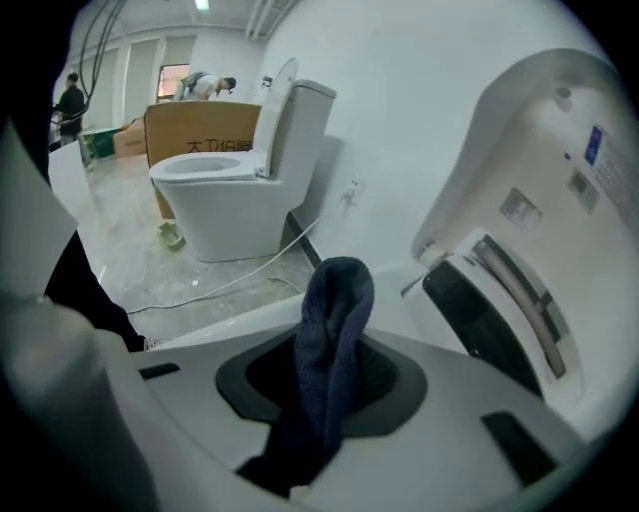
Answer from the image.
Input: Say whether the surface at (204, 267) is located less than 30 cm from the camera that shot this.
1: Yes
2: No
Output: 2: No
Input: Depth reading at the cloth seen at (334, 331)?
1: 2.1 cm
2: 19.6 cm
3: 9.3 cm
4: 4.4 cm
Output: 3: 9.3 cm
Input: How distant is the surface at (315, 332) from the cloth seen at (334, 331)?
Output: 1.4 cm
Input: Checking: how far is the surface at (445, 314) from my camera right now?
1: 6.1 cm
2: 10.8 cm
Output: 2: 10.8 cm
